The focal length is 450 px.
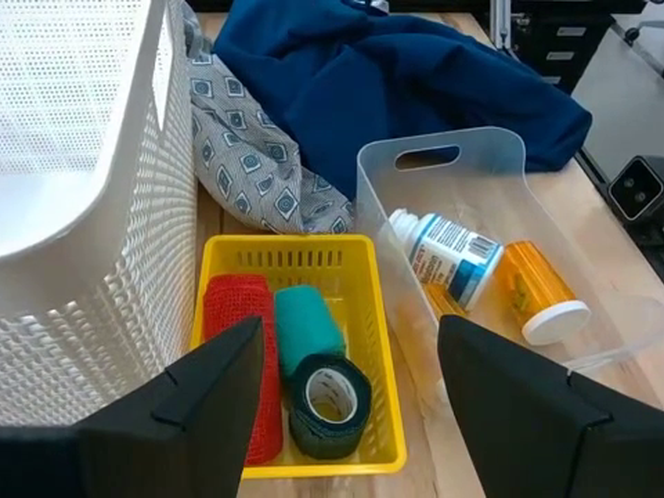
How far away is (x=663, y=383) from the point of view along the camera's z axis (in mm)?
336

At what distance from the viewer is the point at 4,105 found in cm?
33.1

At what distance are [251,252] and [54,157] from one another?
0.20 m

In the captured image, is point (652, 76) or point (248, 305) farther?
point (652, 76)

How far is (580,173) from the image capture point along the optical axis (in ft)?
1.59

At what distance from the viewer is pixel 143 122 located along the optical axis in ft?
0.41

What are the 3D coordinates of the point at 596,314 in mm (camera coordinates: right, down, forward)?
(215, 53, 369)

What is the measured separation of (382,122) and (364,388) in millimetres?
233

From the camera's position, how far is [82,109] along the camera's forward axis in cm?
34.7

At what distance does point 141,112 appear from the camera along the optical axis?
126 mm

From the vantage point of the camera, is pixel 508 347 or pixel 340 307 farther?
pixel 340 307

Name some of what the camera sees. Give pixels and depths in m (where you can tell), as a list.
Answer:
- teal-green roll (307, 325): 0.281 m
- clear plastic handled tray (589, 358)
- dark green tape roll (327, 403): 0.256 m
- pink-red ribbed cylinder (237, 303): 0.262 m
- small yellow slotted plastic basket (382, 363): 0.259 m
- white cap (556, 324): 0.321 m

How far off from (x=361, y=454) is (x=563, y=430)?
0.21 m

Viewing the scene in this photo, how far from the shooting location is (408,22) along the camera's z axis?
0.42 meters

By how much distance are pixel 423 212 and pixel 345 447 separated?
24.5 cm

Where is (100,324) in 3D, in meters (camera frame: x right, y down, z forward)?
(-0.059, 0.019, 0.111)

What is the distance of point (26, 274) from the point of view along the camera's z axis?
0.08 meters

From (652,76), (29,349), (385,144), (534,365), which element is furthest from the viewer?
(652,76)
